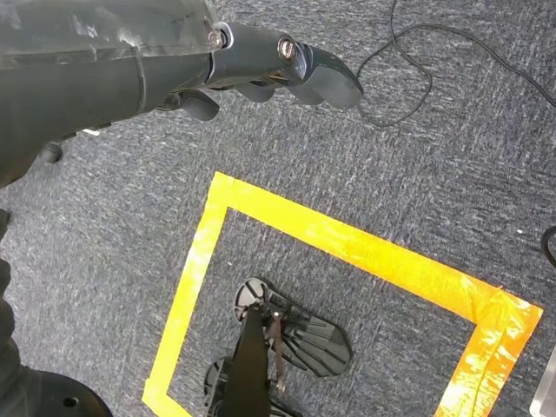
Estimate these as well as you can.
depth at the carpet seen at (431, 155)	56.0 cm.
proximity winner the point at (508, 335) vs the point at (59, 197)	The point at (508, 335).
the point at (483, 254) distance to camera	52.6 cm.
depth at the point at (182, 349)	78.2 cm.
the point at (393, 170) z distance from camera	58.5 cm.
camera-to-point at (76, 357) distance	95.3 cm.
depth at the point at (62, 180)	101.0 cm.
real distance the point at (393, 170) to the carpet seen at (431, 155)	5.7 cm.
